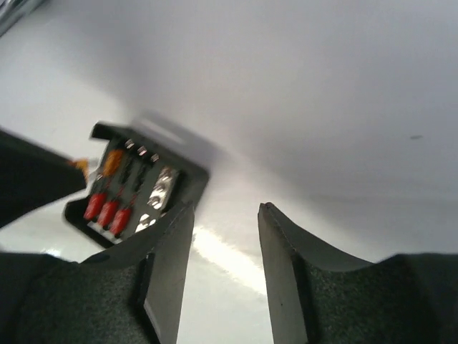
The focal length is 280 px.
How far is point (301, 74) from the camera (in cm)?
18.9
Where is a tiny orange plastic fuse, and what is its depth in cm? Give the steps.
Position in the image: (113, 159)
Edges: (108, 175), (117, 149)
Apparent size = √((117 - 108)² + (175 - 149)²) = 28 px
True size ≈ 2.1 cm
Depth = focal length · true size / apparent size = 280 · 2.1 / 28 = 21.0 cm
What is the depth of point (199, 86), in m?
0.212
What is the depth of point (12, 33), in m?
0.270
